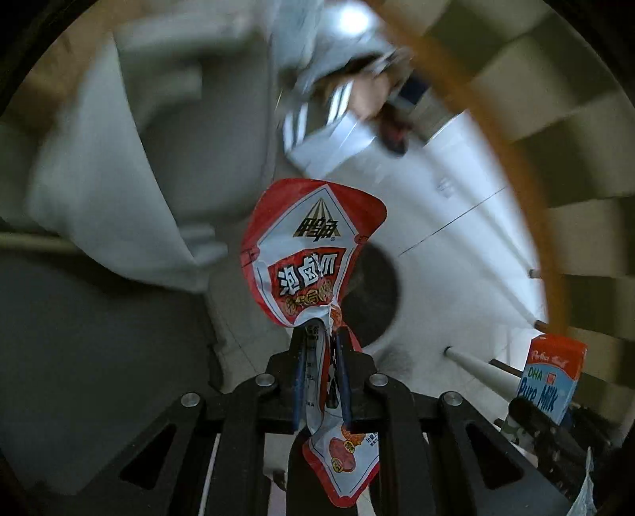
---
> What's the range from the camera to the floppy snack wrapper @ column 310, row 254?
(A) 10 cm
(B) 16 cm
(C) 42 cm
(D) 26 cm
A
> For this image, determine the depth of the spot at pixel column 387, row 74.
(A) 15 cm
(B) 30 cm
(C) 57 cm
C
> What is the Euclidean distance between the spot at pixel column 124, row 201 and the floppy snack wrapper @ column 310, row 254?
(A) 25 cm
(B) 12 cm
A
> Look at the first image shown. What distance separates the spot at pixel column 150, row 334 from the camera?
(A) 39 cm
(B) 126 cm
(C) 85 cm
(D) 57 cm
A
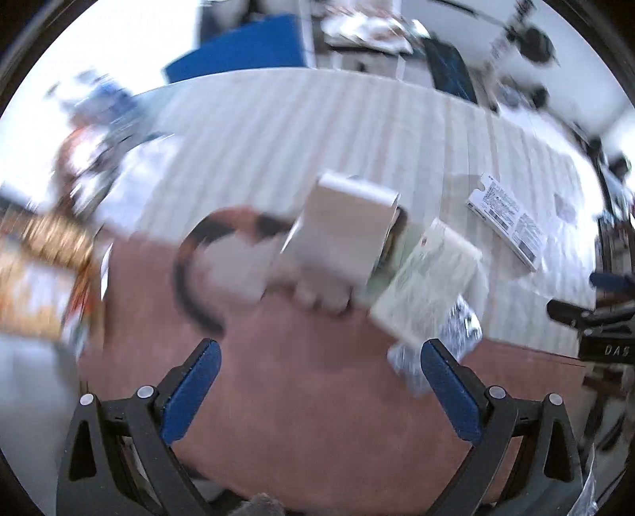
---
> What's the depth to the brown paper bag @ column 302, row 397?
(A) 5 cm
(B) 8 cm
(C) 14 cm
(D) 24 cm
D
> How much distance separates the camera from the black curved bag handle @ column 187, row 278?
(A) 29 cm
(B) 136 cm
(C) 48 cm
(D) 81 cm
A
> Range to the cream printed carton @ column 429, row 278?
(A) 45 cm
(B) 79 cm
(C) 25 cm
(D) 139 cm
C
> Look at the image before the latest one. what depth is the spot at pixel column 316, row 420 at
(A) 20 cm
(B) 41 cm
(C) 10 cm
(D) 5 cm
C
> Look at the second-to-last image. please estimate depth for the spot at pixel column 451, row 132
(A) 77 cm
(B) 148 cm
A
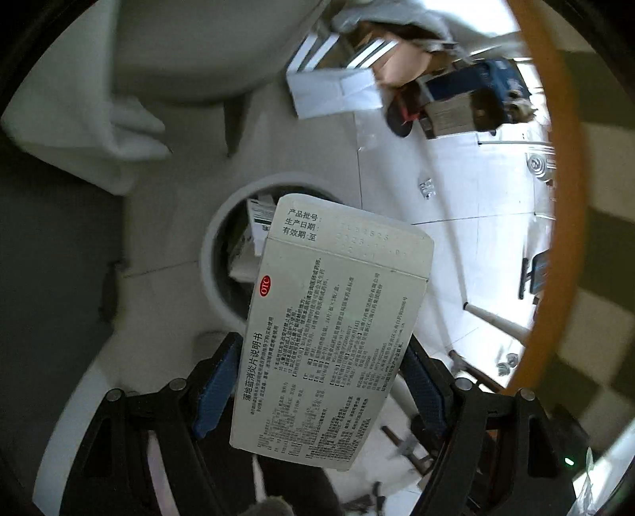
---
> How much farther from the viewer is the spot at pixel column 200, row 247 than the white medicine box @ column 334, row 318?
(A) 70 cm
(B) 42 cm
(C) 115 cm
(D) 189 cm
B
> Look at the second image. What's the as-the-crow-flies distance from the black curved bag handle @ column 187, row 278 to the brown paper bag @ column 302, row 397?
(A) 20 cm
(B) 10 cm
A
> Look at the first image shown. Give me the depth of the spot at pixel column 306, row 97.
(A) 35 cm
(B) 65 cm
B
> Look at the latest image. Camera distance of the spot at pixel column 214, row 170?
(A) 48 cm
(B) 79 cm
A
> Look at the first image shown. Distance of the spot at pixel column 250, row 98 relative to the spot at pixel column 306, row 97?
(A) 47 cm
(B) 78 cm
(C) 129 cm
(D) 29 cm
A
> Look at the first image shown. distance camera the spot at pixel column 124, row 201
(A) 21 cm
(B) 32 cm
A
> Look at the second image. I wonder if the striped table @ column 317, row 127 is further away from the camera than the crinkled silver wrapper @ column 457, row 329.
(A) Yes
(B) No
A
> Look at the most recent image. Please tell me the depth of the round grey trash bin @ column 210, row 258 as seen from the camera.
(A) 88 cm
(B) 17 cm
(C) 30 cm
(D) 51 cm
C
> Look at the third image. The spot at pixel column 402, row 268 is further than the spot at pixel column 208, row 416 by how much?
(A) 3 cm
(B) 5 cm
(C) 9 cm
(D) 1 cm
A
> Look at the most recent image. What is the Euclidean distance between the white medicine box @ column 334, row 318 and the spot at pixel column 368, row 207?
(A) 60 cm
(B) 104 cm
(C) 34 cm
A
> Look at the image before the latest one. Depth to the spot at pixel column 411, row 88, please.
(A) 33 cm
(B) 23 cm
A
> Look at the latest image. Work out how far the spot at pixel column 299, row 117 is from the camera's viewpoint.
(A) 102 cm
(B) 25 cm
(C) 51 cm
C
